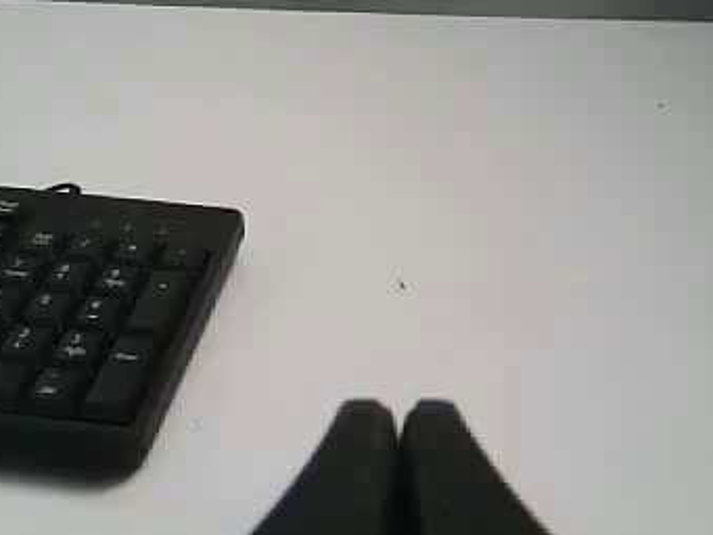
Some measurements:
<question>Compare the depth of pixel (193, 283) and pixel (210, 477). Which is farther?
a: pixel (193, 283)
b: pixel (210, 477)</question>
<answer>a</answer>
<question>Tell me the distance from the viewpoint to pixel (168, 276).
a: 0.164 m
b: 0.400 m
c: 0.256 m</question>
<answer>b</answer>
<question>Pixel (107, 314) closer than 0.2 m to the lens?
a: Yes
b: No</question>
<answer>b</answer>
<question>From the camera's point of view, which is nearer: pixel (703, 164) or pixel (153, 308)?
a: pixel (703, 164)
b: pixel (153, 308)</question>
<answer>b</answer>
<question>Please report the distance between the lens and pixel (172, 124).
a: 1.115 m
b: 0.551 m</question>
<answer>b</answer>
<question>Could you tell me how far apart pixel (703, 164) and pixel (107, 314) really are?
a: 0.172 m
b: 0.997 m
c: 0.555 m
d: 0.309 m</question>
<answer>d</answer>
